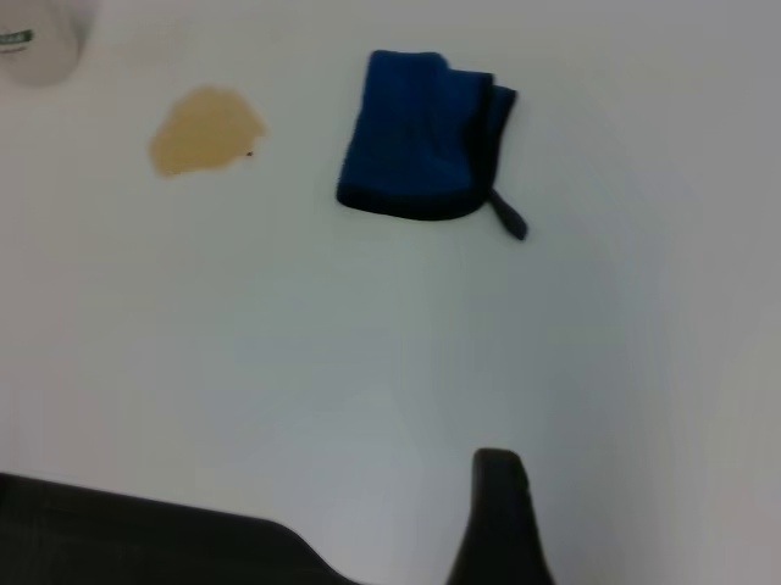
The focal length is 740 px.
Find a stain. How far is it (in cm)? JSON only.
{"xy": [206, 131], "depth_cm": 53.8}
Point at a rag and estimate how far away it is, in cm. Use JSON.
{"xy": [421, 154], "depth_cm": 51.4}
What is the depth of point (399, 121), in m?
0.522
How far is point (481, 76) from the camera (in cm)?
53.5
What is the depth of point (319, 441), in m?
0.454
